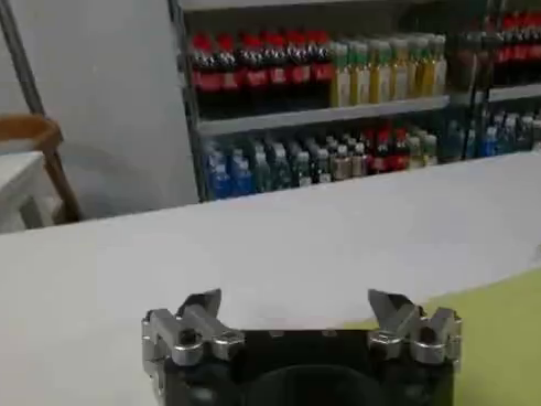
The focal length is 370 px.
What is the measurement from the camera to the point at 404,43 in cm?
121.1

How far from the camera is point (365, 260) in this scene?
1.127 feet

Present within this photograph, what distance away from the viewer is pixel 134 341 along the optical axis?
27.3cm

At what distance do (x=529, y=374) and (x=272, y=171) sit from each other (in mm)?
1083

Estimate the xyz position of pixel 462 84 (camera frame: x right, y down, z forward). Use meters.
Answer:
(0.658, -0.406, 1.239)

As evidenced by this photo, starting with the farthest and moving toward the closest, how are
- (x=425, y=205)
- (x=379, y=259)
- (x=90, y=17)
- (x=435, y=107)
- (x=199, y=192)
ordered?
1. (x=90, y=17)
2. (x=435, y=107)
3. (x=199, y=192)
4. (x=425, y=205)
5. (x=379, y=259)

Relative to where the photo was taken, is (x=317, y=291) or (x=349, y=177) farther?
(x=349, y=177)

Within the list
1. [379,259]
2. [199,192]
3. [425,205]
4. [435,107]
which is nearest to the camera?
[379,259]

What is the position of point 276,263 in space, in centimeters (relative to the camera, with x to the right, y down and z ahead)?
(0.5, 5.8, 35.1)

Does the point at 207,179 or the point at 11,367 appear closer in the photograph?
the point at 11,367

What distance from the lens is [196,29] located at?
134.4cm

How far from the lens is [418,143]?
52.72 inches

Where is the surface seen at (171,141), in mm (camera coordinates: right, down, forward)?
(-462, -284, 1701)

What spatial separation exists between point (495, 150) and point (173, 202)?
4.785 ft

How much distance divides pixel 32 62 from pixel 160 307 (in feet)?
5.263

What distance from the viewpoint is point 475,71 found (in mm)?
1183

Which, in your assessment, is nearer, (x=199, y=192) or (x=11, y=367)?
(x=11, y=367)

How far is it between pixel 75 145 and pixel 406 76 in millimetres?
1409

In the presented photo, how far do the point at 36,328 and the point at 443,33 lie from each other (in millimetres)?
1450

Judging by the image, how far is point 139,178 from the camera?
175.0cm

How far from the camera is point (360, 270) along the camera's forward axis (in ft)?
1.089

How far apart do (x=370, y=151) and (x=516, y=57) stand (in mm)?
630

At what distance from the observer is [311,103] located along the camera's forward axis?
48.56 inches
